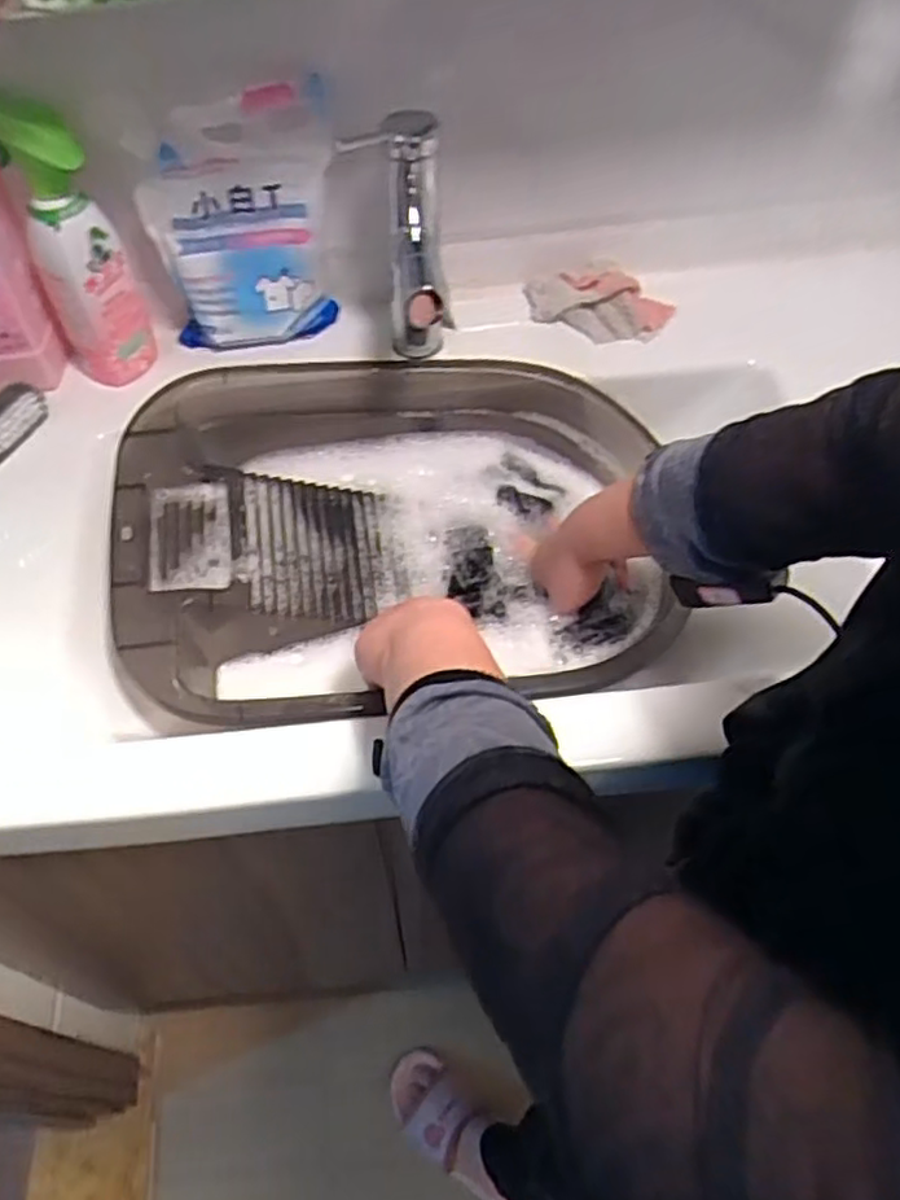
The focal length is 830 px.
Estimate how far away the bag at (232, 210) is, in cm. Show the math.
Opposite edges: (246, 87), (246, 348)
Physical size ~ 22.2 cm
Size in pixels = 348 - 87 = 261 px
Distance = focal length * physical size / size in pixels = 830 * 22.2 / 261 = 70.6 cm
